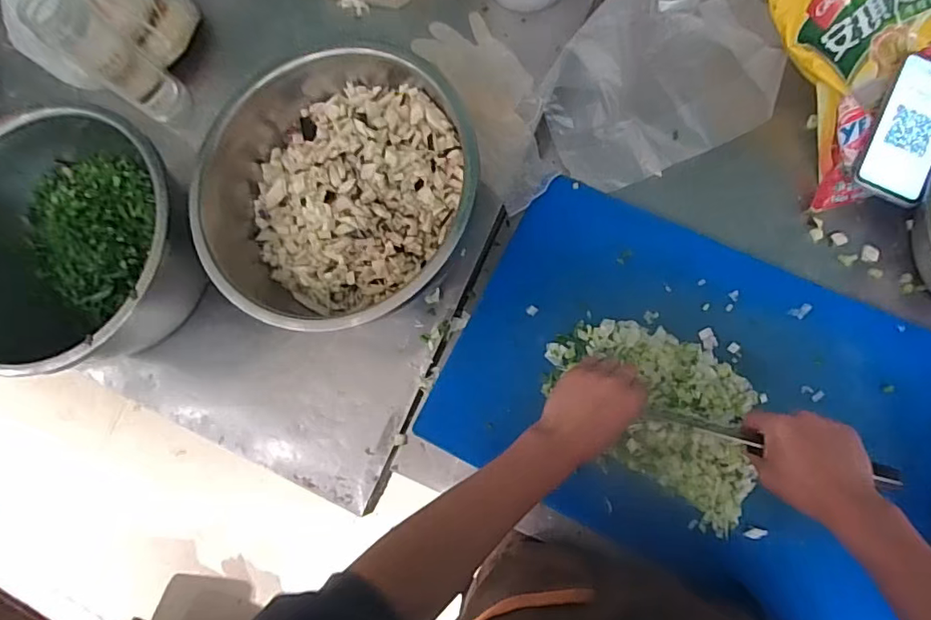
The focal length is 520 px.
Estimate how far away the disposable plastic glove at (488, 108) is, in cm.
63.3
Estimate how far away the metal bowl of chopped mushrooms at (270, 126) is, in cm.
60.0
